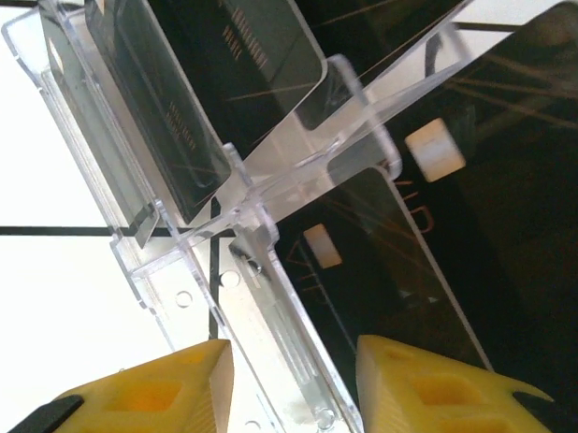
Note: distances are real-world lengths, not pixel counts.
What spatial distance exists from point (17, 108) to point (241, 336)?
0.451 feet

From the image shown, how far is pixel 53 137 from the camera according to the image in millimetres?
158

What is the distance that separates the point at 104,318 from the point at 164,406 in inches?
3.86

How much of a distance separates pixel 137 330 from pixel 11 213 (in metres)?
0.073

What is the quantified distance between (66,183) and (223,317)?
8.8 cm

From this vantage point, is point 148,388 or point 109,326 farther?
point 109,326

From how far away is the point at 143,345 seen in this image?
0.153 m

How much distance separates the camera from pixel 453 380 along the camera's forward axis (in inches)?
2.73

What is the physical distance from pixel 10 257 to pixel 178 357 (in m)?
0.119

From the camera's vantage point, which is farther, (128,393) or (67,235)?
(67,235)

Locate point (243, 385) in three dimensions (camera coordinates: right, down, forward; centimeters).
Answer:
(-1.9, 7.2, 15.5)

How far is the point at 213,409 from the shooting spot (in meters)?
0.072

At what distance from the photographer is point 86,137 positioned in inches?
6.06

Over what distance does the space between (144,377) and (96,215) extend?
106 mm

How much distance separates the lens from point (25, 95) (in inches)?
6.22

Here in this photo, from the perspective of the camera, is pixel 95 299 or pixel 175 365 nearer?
pixel 175 365

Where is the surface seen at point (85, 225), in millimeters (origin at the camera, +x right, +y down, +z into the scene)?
(-87, 4, 156)

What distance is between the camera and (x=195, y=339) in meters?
0.155

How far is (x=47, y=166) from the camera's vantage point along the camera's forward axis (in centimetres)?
15.6

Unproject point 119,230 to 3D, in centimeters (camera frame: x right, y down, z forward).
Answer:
(-7.3, 0.6, 15.7)

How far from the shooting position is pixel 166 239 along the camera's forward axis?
157 millimetres
